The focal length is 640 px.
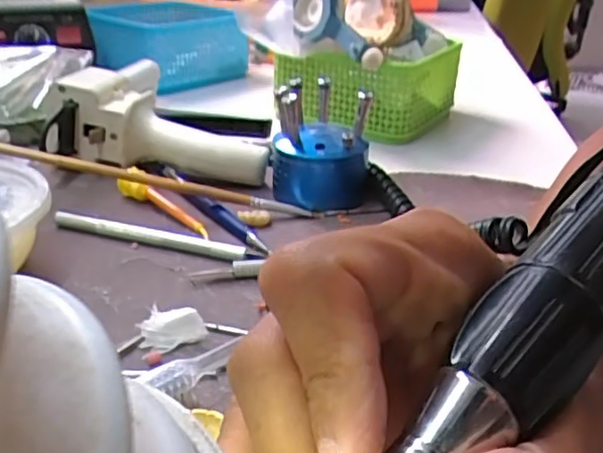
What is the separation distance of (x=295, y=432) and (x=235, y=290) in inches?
7.43

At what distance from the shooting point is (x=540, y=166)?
4.204 ft

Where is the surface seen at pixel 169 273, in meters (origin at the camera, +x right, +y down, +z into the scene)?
(-0.066, 0.023, 0.321)

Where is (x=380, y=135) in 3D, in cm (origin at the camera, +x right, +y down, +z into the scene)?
(6.1, -7.1, 49.9)

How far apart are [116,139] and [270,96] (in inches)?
10.79

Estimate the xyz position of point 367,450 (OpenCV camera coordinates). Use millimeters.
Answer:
(12, 40, 114)

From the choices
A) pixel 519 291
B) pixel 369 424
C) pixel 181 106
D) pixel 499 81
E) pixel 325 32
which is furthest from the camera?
pixel 499 81

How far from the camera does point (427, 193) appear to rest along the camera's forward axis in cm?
41.6

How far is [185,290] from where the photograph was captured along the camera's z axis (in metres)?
0.309

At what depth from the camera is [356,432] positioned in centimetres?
11.5

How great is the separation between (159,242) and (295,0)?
258 millimetres

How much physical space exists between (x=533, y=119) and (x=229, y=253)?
1098 mm

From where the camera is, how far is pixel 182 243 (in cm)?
34.1

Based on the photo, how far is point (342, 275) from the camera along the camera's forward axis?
4.85 inches

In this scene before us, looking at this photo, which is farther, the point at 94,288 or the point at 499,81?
the point at 499,81

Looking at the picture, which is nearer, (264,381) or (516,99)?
(264,381)

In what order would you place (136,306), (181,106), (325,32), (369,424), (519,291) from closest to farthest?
(369,424) → (519,291) → (136,306) → (325,32) → (181,106)

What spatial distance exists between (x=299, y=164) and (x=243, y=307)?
11.2 cm

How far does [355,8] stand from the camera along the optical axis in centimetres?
58.2

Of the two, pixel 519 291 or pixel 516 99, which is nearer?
pixel 519 291

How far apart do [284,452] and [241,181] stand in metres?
0.301

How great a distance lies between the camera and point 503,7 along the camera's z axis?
1.229 meters

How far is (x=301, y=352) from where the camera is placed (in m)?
0.124
